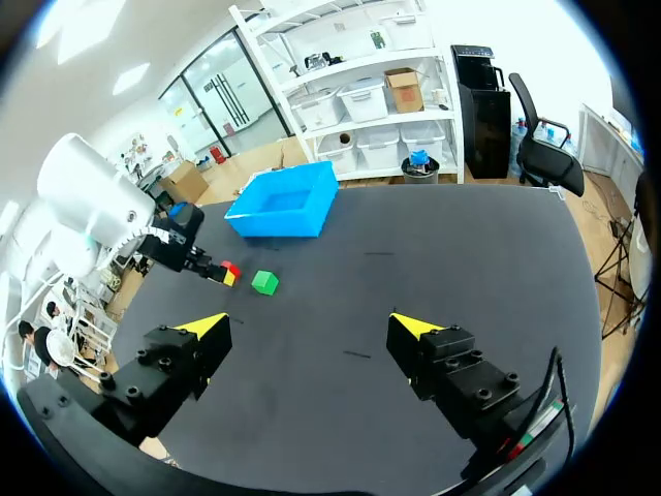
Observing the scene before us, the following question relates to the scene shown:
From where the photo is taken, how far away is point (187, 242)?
0.29 metres

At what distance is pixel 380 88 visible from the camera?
3.273 ft

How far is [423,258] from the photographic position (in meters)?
0.30

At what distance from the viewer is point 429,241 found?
31.6 centimetres

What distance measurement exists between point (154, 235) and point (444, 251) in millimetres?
423

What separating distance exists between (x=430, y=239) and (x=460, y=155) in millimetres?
1255

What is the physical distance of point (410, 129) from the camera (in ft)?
4.42

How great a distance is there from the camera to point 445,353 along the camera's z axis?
0.06 meters

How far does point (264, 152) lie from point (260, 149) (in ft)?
1.08

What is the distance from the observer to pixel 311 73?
1.09 meters

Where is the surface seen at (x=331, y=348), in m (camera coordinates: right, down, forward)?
(0.017, 0.142, 0.264)

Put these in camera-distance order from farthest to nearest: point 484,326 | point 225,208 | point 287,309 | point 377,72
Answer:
point 377,72 > point 225,208 > point 287,309 > point 484,326

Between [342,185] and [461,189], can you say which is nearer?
[461,189]

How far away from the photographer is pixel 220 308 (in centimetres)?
38.7

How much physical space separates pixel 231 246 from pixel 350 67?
124.2 cm

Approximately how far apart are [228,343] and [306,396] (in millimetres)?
193

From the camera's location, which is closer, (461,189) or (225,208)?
(461,189)

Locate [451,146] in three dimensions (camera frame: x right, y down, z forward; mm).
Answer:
(986, -705, 1286)

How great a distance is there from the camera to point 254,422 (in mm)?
215

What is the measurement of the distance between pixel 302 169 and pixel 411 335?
469mm

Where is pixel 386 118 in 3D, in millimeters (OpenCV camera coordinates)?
(420, -758, 1146)

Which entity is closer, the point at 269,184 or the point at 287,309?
the point at 287,309

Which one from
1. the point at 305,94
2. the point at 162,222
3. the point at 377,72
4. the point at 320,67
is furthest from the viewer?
the point at 305,94
